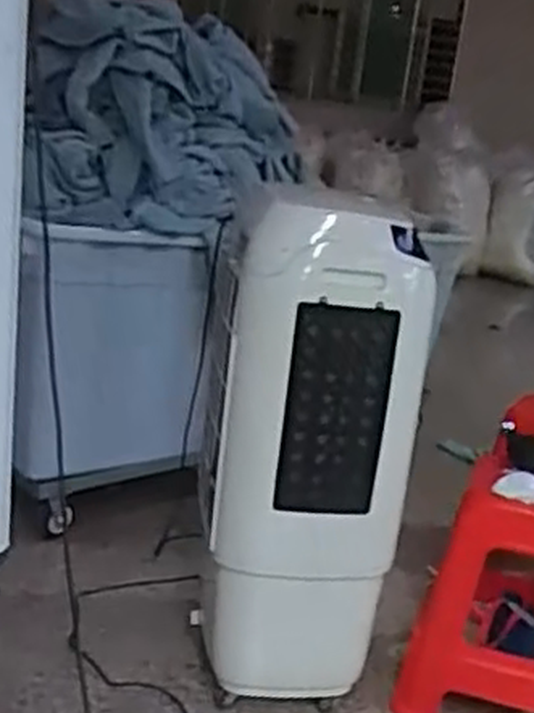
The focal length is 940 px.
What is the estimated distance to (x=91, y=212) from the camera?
2.17 metres

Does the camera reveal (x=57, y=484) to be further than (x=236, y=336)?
Yes

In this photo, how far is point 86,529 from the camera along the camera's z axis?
2335 mm

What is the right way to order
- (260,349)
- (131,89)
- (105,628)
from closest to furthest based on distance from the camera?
(260,349) < (105,628) < (131,89)

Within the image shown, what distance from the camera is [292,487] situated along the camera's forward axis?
1633 millimetres

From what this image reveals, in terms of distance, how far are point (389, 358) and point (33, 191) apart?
109.1 centimetres

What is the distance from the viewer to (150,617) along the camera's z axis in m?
2.09

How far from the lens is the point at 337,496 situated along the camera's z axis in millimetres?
1640

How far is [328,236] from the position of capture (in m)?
1.58

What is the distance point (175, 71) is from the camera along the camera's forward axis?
2.34m

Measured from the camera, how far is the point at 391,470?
1662 mm

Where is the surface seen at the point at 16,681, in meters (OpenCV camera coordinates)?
(-0.492, 0.640, 1.819)

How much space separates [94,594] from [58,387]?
0.51 metres

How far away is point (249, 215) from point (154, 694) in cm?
96.2

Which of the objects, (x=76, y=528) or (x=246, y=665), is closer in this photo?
(x=246, y=665)

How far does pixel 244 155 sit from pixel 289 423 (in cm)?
113.1

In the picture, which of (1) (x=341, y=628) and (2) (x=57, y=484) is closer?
(1) (x=341, y=628)

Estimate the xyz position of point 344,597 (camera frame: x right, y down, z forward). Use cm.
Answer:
(14.3, 44.5, 169.5)

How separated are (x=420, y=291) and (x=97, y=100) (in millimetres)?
1107

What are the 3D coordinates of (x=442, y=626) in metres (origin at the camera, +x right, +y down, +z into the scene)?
(0.368, 0.565, 1.907)

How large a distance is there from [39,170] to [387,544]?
1.27 meters

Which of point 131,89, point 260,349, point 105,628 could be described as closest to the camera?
point 260,349

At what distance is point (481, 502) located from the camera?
1.81m
